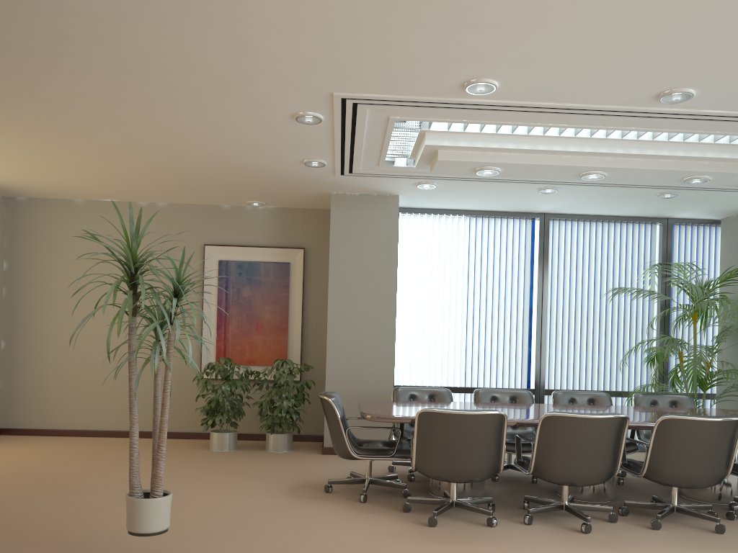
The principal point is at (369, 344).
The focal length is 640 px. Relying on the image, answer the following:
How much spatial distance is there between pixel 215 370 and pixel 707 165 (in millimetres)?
5661

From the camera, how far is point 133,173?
6756 mm

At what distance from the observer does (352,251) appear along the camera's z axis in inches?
290

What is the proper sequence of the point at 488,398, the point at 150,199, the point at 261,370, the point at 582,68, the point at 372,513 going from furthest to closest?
the point at 150,199, the point at 261,370, the point at 488,398, the point at 372,513, the point at 582,68

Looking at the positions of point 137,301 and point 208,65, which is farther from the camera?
point 208,65

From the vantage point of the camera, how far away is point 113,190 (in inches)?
299

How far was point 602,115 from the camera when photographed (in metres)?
4.69

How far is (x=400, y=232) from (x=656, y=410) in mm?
3827

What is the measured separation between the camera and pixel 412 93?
173 inches

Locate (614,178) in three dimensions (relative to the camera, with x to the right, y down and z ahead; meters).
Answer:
(2.21, -1.50, 5.73)

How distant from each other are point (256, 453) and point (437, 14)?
5.20 meters

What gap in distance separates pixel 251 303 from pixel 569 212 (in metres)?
4.21

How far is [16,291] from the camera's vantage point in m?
8.11

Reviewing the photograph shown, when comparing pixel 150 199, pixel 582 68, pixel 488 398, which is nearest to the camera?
pixel 582 68

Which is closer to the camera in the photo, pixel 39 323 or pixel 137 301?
pixel 137 301

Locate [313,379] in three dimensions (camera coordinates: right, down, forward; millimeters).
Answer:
(-728, 457, 8284)

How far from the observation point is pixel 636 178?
18.7ft

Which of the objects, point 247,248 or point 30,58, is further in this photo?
point 247,248

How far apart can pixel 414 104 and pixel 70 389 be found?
19.5 ft

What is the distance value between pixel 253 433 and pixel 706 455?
17.8 feet

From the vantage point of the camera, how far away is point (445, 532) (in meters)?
4.42

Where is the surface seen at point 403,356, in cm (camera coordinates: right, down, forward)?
(45, 15, 816)

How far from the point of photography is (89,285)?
8.15 m
